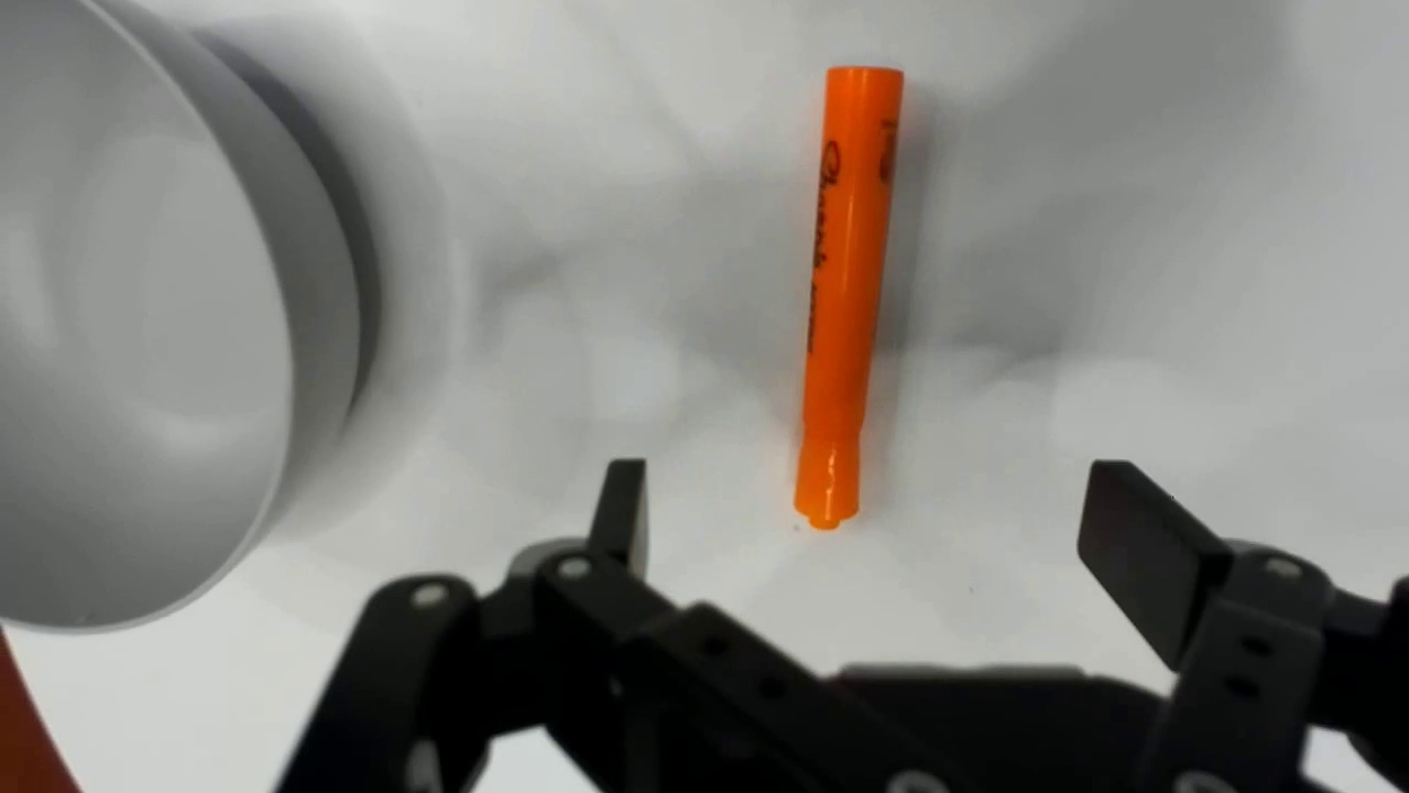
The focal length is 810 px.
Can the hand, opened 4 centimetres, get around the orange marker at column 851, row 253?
Yes
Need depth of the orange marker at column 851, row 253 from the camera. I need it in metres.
About 0.198 metres.
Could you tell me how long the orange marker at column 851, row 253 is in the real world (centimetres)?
Around 12.0 centimetres long.
